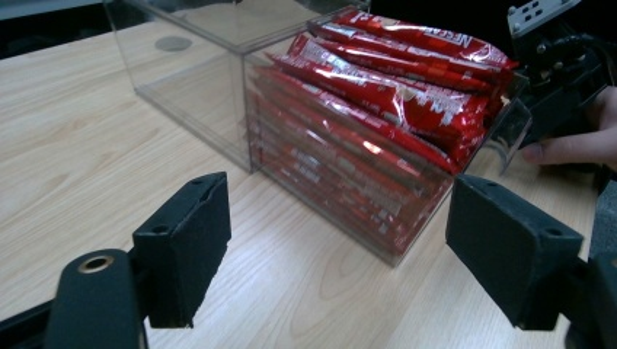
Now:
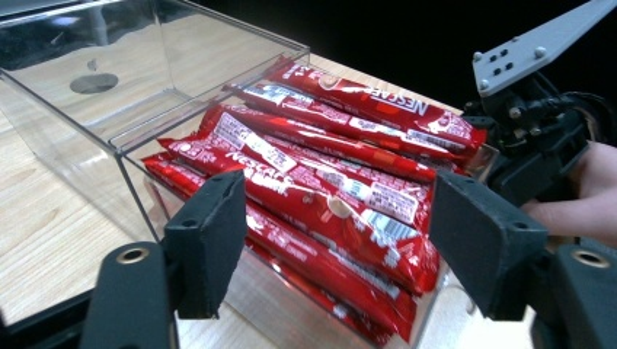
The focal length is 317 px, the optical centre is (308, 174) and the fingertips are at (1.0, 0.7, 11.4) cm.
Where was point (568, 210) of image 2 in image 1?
[586, 139]
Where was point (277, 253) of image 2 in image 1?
[357, 125]
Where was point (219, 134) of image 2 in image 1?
[305, 55]
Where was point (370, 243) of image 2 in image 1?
[429, 113]
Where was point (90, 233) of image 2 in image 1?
[184, 146]
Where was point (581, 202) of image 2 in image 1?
[598, 133]
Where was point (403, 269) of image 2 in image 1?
[455, 125]
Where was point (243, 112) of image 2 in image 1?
[322, 42]
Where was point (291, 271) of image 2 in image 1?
[367, 137]
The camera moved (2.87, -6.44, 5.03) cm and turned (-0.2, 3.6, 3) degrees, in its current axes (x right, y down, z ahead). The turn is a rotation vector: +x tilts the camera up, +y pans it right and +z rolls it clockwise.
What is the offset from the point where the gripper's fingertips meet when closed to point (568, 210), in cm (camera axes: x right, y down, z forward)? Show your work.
Match in image 1: (586, 139)
Lens distortion: small
Without the rotation = (586, 139) rotated by (0.2, -3.6, -3) degrees = (551, 126)
Parallax in y = 126 - 210 = -84 px
Pixels from centre = 126 - 174 = -48 px
Depth = (focal length * move down - pixels from centre * move ahead) / parallax = (317 * (-6.44) - (-48) * 5.03) / (-84) = (-2041.48 - (-241.44)) / (-84) = -1800.04 / (-84) = 21.4 cm
Right of the camera ~ 17.7 cm
Down from the camera ~ 2.4 cm
From the fingertips = (right, down, depth) - fingertips = (17.7, 2.4, 21.4) - (1.0, 0.7, 11.4) = (16.7, 1.7, 10.0) cm
Between the fingers? no
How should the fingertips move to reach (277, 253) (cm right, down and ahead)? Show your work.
Match in image 1: (357, 125)
Lens distortion: small
Without the rotation = (357, 125) rotated by (0.2, -3.6, -3) degrees = (334, 122)
Parallax in y = 122 - 253 = -131 px
Pixels from centre = 122 - 174 = -52 px
Depth = (focal length * move down - pixels from centre * move ahead) / parallax = (317 * (-6.44) - (-52) * 5.03) / (-131) = (-2041.48 - (-261.56)) / (-131) = -1779.92 / (-131) = 13.6 cm
Right of the camera = (x - centre x) * depth / focal length = (277 - 308) * 13.6 / 317 = -1.3 cm
Down from the camera = (y - centre y) * depth / focal length = (253 - 174) * 13.6 / 317 = 3.4 cm
From the fingertips = (right, down, depth) - fingertips = (-1.3, 3.4, 13.6) - (1.0, 0.7, 11.4) = (-2.3, 2.7, 2.2) cm
Between the fingers? no
